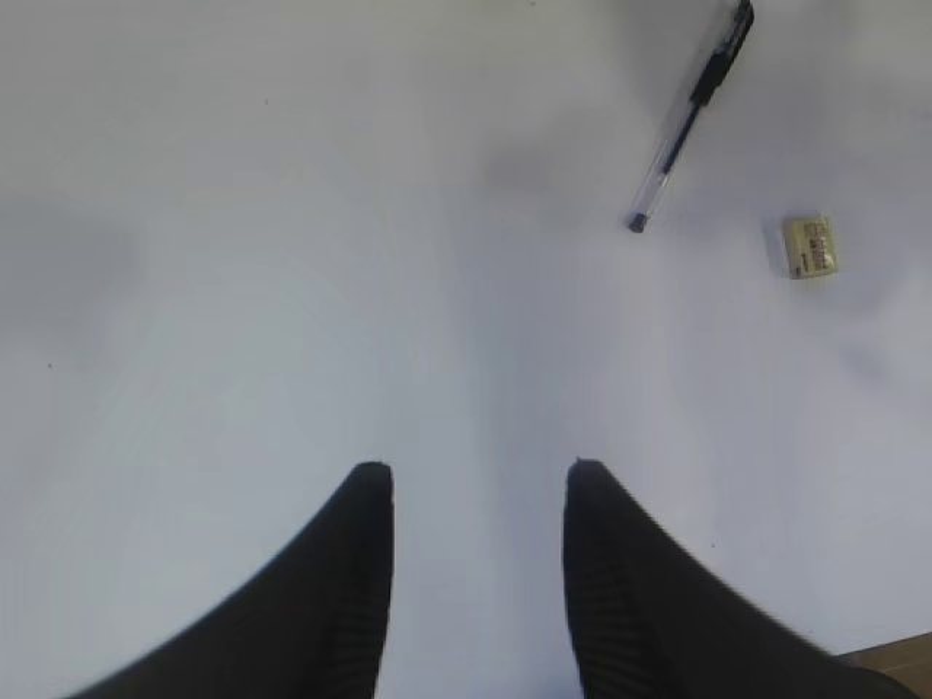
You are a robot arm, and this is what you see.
Prompt: Tool tip moves 640 millimeters along its heading. Still short of the eraser seen at (811, 245) afterwards? (Y/N)
Response: N

Prompt: Tell me which way, left or right, the TCP should go for the eraser seen at (811, 245). Tell me briefly.
Response: For the eraser seen at (811, 245), it's right.

